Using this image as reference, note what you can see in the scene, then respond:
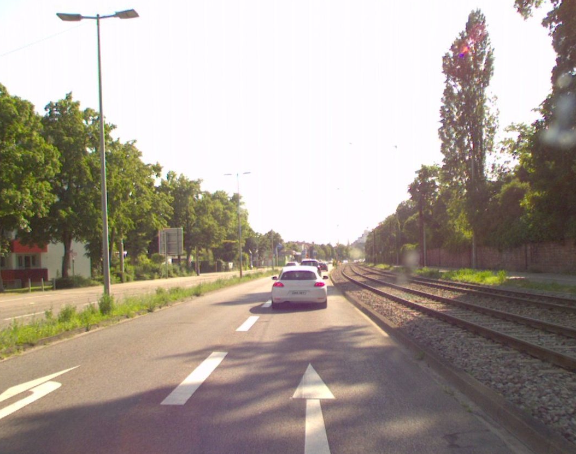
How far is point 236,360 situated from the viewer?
25.5 ft

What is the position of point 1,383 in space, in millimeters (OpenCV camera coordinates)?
(-3586, 1959, 6634)

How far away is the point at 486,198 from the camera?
43801 millimetres

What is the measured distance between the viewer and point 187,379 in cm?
653

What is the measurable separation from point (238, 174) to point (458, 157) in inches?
830

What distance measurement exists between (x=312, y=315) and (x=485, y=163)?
3844 centimetres

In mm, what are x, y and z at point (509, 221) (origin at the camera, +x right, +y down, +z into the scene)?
(15395, -316, 36457)

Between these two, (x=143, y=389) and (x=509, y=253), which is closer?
(x=143, y=389)

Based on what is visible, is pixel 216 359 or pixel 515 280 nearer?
pixel 216 359

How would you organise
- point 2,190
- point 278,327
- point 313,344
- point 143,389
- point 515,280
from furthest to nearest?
point 2,190, point 515,280, point 278,327, point 313,344, point 143,389

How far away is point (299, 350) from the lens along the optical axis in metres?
8.39

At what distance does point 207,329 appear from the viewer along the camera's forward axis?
1144 cm

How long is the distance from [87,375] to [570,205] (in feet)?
88.8

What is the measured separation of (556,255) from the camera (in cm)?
3071

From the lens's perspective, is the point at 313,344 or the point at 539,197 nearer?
the point at 313,344

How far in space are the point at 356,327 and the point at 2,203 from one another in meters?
25.5

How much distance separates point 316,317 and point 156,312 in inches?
205

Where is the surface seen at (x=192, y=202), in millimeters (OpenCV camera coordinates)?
(-13043, -3246, 74087)

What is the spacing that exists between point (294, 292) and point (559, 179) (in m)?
20.0

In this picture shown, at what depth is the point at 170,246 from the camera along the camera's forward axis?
202 ft

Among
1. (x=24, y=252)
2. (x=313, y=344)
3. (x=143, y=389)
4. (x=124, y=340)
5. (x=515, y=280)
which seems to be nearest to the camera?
(x=143, y=389)

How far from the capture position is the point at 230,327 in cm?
1157

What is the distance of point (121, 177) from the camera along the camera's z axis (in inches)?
1961
